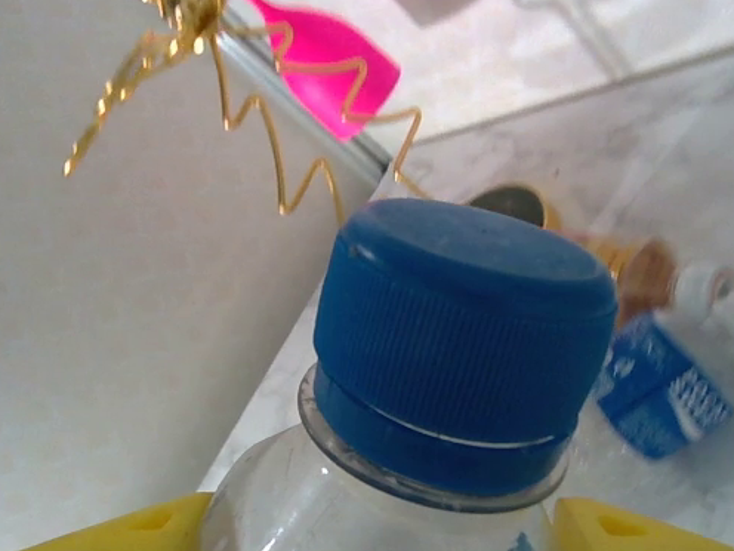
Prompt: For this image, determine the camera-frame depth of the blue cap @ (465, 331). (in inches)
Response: ~2.5 in

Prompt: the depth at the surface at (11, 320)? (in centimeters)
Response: ~64.5 cm

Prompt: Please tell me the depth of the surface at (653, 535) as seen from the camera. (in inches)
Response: ~2.9 in

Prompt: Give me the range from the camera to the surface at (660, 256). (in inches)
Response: ~12.3 in

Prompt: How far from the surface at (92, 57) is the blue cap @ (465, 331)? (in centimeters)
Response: ~75.2 cm

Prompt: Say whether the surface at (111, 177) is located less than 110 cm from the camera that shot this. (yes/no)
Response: Yes

